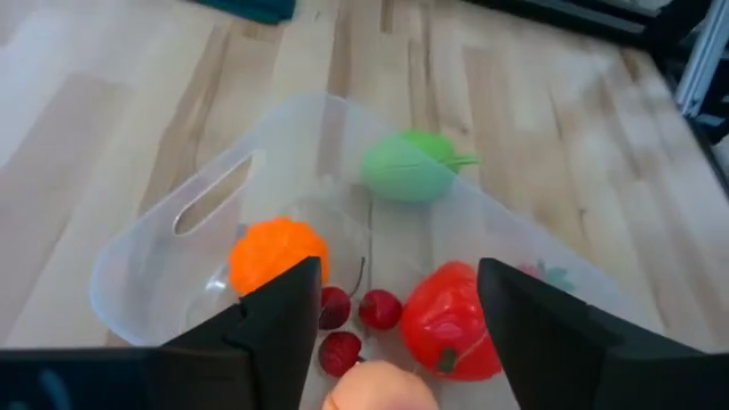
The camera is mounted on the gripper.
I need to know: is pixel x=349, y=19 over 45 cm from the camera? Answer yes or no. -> No.
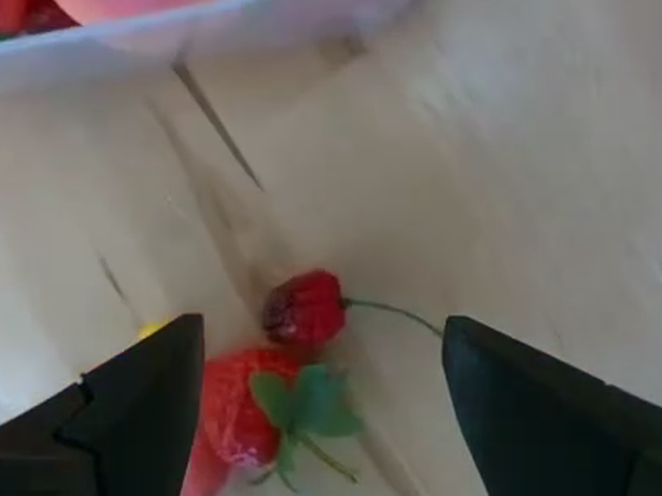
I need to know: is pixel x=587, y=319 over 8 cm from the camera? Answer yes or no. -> Yes.
